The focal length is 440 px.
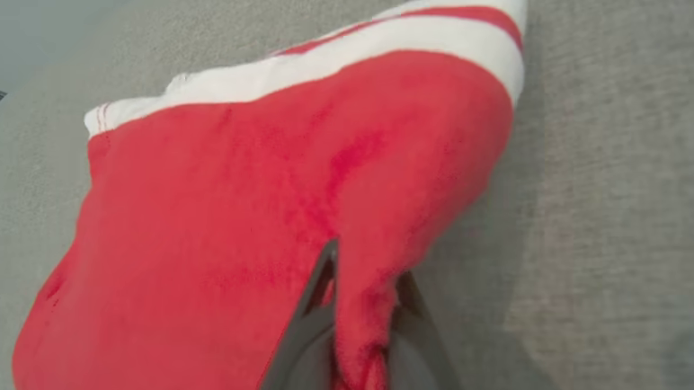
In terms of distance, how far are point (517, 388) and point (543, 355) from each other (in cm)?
1.0

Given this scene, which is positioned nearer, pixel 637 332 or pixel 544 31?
pixel 637 332

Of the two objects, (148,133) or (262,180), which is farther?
(148,133)

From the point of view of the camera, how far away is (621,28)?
0.385 ft

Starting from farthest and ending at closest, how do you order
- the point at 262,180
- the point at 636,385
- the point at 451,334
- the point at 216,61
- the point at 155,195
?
the point at 216,61
the point at 155,195
the point at 262,180
the point at 451,334
the point at 636,385

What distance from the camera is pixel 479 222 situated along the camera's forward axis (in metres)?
0.12

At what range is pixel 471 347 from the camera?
112 mm

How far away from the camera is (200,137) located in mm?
159

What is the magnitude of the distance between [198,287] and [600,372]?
10.8 cm

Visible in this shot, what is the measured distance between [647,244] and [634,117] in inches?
1.25

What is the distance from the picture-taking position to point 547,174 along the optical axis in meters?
0.12

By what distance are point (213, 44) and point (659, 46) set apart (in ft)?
0.62

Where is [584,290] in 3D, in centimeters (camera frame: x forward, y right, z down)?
(10.2, 5.5, 2.2)

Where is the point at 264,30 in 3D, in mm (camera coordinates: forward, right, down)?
(203, -36, -74)

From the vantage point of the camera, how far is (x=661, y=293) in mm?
95

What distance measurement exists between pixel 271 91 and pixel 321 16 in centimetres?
5.6

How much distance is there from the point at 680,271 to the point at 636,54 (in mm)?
55

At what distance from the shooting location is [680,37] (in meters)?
0.11

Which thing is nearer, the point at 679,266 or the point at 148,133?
the point at 679,266

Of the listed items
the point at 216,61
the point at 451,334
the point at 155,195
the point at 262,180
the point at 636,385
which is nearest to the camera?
the point at 636,385

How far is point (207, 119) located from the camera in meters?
0.16

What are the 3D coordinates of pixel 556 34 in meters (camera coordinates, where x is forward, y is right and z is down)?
(0.126, 0.059, -0.045)

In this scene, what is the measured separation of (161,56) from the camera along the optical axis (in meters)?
0.26
